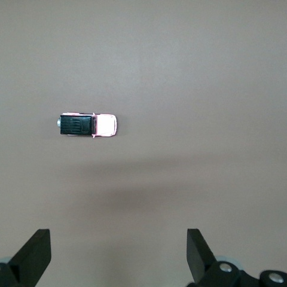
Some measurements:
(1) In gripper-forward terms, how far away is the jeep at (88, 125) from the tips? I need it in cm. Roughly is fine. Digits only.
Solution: 35
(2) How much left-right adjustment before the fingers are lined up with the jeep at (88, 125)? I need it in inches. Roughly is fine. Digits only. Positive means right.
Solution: -4
